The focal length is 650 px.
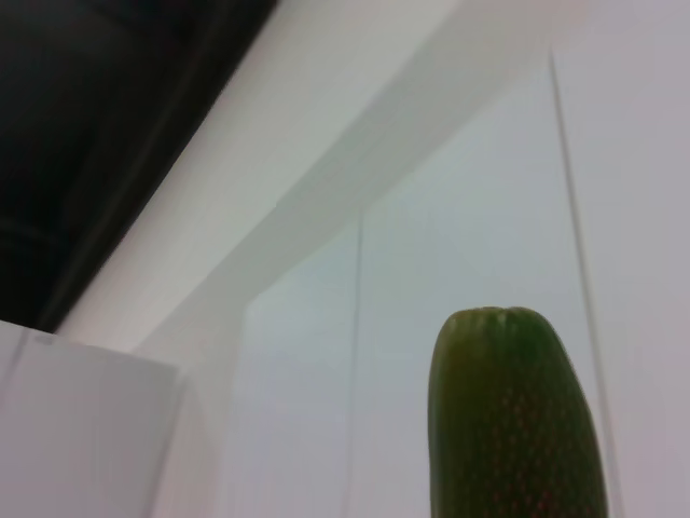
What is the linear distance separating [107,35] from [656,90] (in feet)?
7.12

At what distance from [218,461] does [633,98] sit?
84.3 centimetres

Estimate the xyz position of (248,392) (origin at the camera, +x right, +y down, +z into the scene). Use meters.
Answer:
(-0.170, 0.215, 1.071)

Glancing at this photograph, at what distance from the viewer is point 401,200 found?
2.690 ft

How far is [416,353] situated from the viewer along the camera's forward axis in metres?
0.70

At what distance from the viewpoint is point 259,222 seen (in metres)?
1.25

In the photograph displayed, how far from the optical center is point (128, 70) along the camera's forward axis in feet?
7.84

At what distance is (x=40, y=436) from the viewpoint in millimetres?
1386

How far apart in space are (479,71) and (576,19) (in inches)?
5.36

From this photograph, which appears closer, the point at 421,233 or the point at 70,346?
the point at 421,233

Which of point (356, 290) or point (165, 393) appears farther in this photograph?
point (165, 393)

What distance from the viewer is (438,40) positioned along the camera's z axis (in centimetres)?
88.6

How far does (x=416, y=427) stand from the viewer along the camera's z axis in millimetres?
676

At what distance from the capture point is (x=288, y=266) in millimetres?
1074

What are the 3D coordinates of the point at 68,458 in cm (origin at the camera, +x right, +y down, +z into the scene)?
(-59.0, 41.0, 137.1)

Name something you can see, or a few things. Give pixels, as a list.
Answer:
- cucumber [515,414]

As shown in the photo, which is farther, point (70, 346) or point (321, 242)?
point (70, 346)

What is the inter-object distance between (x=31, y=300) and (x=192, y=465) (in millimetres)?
2412
